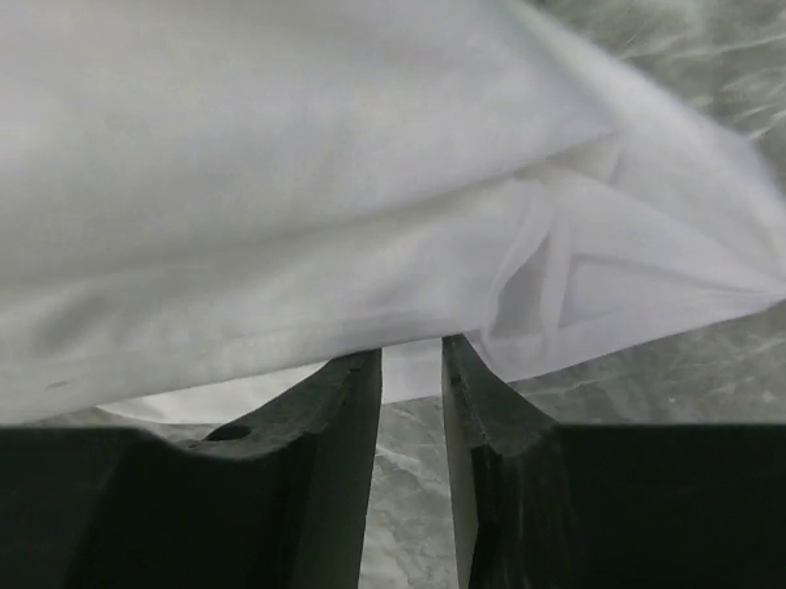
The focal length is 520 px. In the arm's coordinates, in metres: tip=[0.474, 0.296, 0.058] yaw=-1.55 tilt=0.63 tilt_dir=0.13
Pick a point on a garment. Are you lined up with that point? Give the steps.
Garment: at (277, 166)
Going straight down, the gripper lands at: (422, 301)
Offset right in the image ≈ -0.021 m
Offset up in the image ≈ 0.049 m
Image right, in the arm's axes = (cos(yaw), sin(yaw)) = (cos(-1.55), sin(-1.55)) = (0.021, -1.000)
Image up, in the arm's axes = (-sin(yaw), cos(yaw)) = (1.000, 0.021)
Move = offset right * image right + offset up * image up = -0.021 * (0.021, -1.000) + 0.049 * (1.000, 0.021) = (0.049, 0.022) m
New position = tip + move = (0.474, 0.296) + (0.049, 0.022) = (0.523, 0.318) m
Distance to move = sqrt(0.049^2 + 0.022^2) = 0.054 m
Lined up (within 0.02 m)? 0.054 >= 0.02, so no
